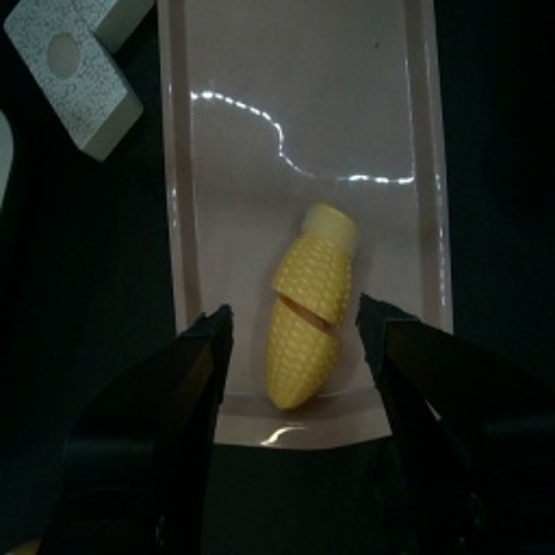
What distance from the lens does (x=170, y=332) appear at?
220mm

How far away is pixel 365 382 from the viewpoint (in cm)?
21.7

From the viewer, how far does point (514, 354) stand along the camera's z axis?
0.212 meters

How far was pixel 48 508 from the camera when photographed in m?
0.226

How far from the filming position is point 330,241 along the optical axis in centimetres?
19.2

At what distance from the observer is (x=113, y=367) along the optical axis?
0.222 meters
